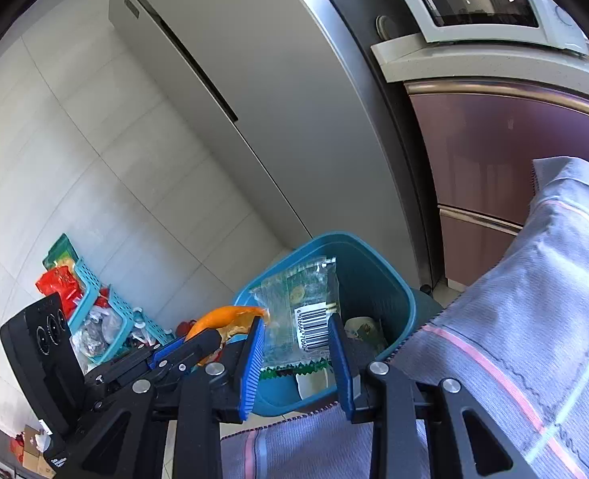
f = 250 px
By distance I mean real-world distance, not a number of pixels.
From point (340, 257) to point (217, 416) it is 28 cm.
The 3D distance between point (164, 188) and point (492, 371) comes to 128 cm.
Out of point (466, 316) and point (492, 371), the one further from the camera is point (466, 316).
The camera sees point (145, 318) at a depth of 104 cm.
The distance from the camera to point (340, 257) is 32 cm.
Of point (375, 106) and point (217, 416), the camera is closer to point (217, 416).
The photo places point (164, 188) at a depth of 107 cm.
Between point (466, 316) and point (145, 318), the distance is 131 cm.
